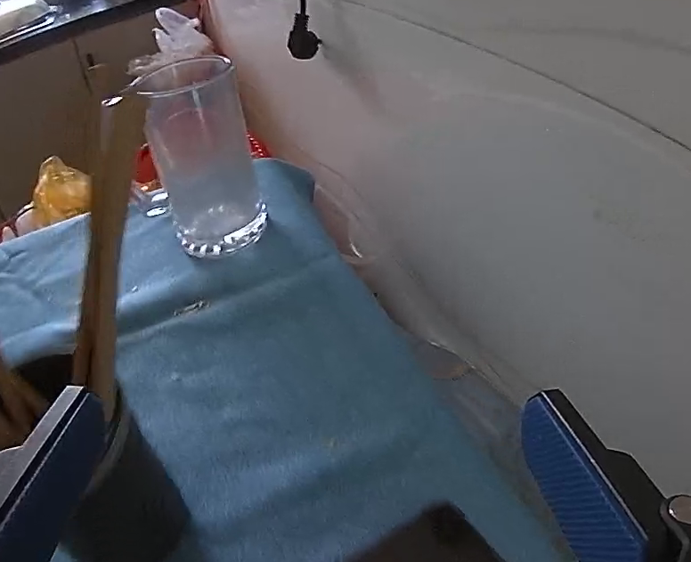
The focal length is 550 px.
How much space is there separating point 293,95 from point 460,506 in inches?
26.55

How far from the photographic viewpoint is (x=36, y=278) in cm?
44.7

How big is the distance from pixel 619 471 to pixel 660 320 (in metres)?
0.240

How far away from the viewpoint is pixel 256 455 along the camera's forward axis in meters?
0.302

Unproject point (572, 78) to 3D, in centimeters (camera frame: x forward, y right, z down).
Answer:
(28.1, 13.2, -11.4)

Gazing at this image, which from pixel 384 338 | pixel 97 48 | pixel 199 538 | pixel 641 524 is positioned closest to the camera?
pixel 641 524

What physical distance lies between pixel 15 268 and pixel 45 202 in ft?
1.114

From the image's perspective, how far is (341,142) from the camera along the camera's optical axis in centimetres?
67.6

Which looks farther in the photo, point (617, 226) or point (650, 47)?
point (617, 226)

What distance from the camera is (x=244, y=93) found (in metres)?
1.116

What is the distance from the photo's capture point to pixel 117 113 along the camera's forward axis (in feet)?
0.580

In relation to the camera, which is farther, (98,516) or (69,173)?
(69,173)

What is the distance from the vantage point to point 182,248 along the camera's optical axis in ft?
1.528

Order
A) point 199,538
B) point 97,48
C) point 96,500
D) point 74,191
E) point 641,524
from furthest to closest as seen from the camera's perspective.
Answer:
point 97,48, point 74,191, point 199,538, point 96,500, point 641,524

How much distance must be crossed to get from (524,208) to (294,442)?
0.735 feet

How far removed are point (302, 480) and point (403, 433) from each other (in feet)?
0.208

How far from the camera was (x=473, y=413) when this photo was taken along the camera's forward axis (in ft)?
1.591

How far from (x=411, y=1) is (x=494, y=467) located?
0.349 m

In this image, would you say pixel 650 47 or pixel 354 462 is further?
pixel 354 462

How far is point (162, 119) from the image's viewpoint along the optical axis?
1.242 ft

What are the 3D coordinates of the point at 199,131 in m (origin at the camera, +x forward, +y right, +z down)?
(0.387, -0.108, -0.111)

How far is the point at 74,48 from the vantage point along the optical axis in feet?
3.841

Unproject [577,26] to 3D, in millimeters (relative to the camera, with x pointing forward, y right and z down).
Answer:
(259, 130, -137)
